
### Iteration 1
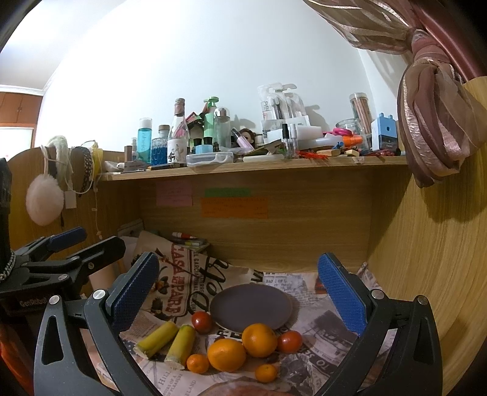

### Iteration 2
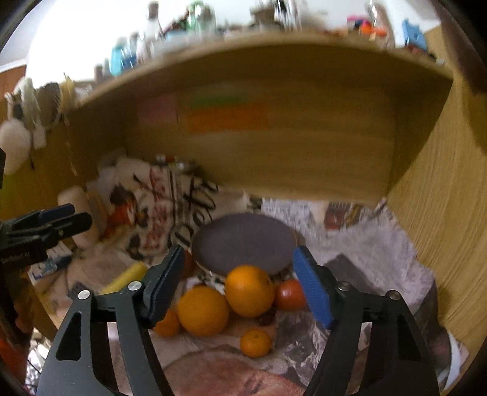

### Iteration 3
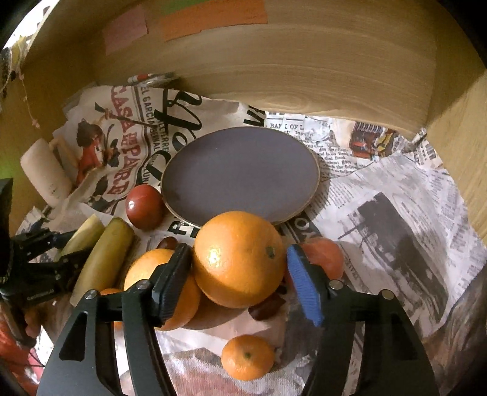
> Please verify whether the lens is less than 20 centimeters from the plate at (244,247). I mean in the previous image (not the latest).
No.

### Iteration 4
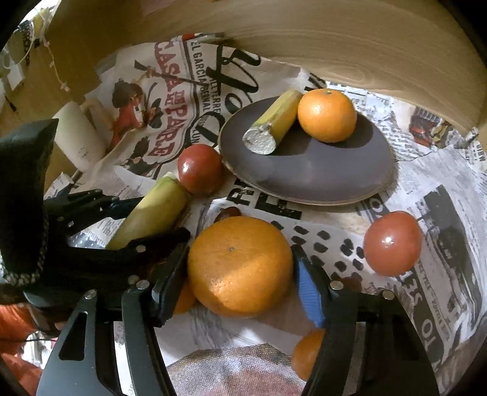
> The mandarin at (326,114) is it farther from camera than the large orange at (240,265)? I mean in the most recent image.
Yes.
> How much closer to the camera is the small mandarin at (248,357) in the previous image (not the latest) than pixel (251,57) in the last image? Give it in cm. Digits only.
12.8
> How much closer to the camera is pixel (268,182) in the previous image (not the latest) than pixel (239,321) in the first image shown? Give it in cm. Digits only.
13.2
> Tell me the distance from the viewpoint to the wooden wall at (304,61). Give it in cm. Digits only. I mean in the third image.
22.9
